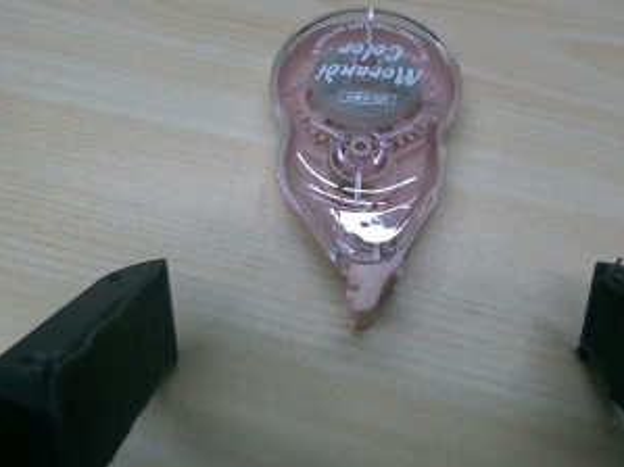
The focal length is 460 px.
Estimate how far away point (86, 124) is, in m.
0.131
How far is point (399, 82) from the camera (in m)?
0.115
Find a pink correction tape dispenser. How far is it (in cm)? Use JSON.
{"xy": [364, 78], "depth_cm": 11.6}
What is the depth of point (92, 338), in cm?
6.0
